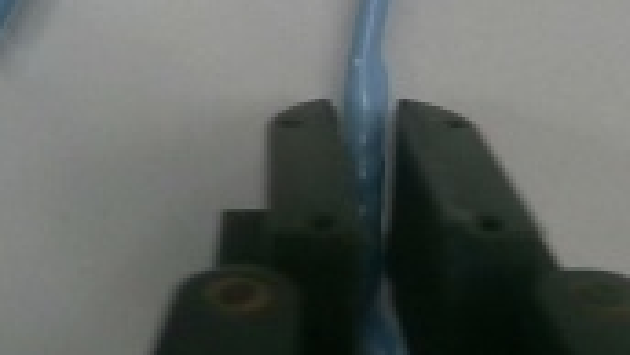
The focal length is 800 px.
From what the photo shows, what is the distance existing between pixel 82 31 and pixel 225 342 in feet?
0.21

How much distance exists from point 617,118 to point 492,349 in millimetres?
48

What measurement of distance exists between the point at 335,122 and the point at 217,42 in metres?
0.03

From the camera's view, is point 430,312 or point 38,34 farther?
point 38,34

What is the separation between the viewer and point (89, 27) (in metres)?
0.11

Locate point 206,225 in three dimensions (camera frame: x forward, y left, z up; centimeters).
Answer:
(11.0, 1.5, -0.6)

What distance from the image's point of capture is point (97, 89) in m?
0.11

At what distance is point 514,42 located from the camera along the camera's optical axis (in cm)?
11.1

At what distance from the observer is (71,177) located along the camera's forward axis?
111 millimetres

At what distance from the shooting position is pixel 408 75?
111 millimetres

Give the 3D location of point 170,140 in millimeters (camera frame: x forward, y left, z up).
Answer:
(111, 20, 5)

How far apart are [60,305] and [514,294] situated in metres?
0.07

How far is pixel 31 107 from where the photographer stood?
112mm

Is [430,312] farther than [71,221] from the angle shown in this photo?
No

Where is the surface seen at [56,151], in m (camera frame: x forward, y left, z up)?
(0.111, 0.037, 0.004)

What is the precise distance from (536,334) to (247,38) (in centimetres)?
6.0

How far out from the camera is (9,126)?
112mm

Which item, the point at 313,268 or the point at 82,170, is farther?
the point at 82,170

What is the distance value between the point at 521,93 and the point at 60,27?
6.6 centimetres

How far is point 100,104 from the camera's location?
112 mm

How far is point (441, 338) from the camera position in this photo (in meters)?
0.08
